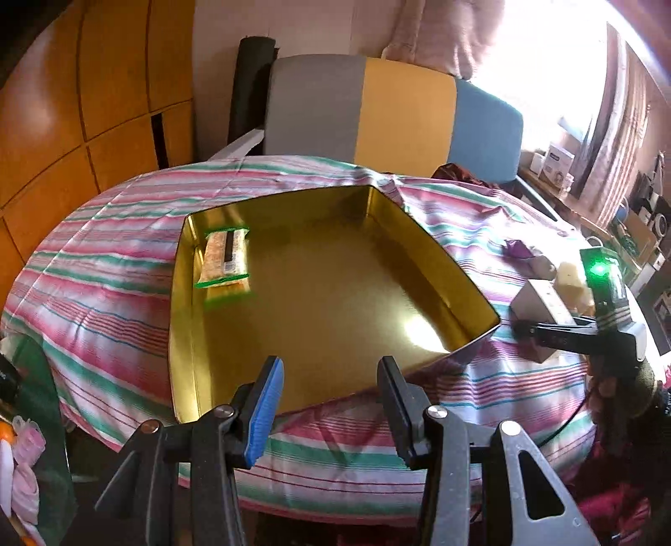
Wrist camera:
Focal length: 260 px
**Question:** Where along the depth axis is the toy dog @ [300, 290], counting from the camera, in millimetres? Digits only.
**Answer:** Not visible.

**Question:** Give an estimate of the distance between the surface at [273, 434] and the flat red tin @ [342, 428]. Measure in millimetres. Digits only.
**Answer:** Flat red tin not visible.

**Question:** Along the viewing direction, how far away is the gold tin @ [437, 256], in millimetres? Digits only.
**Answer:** 268

